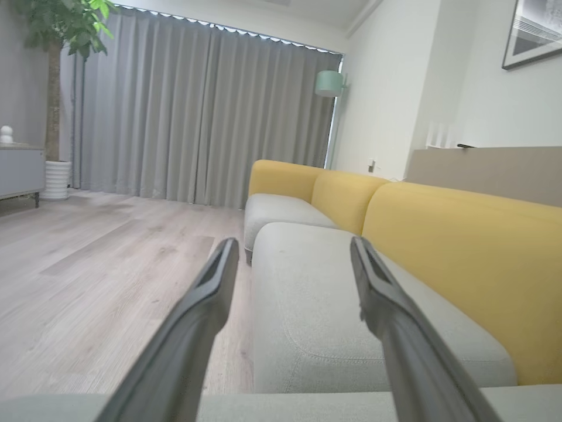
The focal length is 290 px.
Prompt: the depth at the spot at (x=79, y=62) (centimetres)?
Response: 316.0 cm

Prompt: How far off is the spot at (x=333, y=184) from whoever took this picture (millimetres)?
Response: 2243 mm

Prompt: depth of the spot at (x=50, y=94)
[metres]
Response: 2.555 m

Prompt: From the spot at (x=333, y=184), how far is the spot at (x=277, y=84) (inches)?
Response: 73.5 in

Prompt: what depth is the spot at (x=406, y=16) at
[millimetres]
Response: 2089 mm

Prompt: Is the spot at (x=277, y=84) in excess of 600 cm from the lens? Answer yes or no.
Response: no

